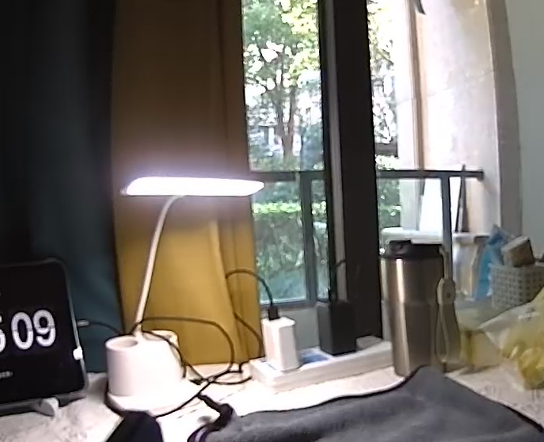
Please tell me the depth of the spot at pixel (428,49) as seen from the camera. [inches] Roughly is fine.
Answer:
112 inches.
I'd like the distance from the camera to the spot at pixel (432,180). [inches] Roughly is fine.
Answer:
103 inches.
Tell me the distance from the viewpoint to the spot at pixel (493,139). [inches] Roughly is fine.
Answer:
91 inches.
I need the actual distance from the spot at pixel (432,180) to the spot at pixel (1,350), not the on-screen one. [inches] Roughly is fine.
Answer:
97 inches.
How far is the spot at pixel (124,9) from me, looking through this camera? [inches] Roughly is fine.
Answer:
22 inches.
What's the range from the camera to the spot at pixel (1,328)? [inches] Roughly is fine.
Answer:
21 inches.
